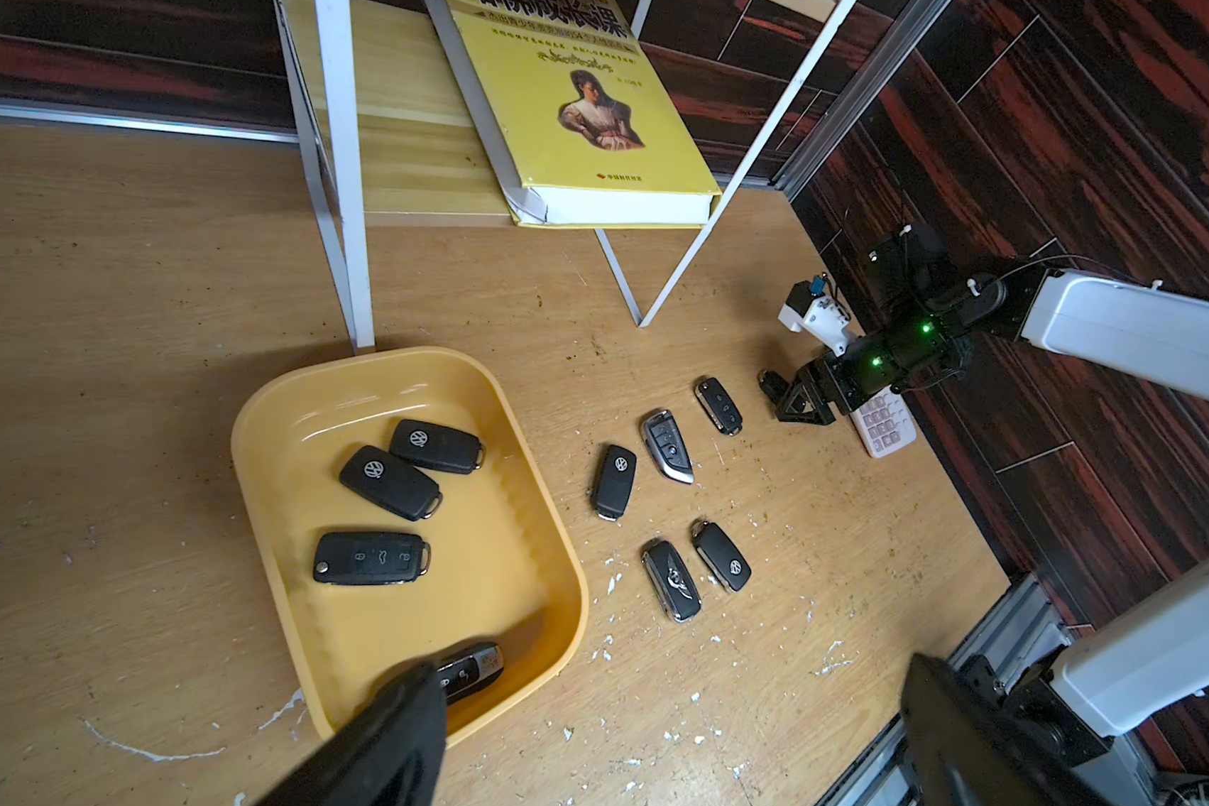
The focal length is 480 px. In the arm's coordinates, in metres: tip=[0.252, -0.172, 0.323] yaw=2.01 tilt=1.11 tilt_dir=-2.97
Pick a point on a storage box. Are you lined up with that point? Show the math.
Storage box: pixel (487, 570)
Going straight down, the gripper lands at: (471, 721)
Gap right in the image ≈ 0.000 m
Gap up in the image ≈ 0.097 m
Image right, in the arm's axes = (cos(yaw), sin(yaw)) = (cos(2.01), sin(2.01)) = (-0.425, 0.905)
Image up, in the arm's axes = (-sin(yaw), cos(yaw)) = (-0.905, -0.425)
Move = gap right * image right + gap up * image up = 0.000 * (-0.425, 0.905) + 0.097 * (-0.905, -0.425) = (-0.088, -0.041) m
Goal = tip + move = (0.252, -0.172) + (-0.088, -0.041) = (0.164, -0.213) m
Distance to move = sqrt((-0.088)^2 + (-0.041)^2) = 0.097 m
Lined up (within 0.02 m)? 0.097 >= 0.02, so no
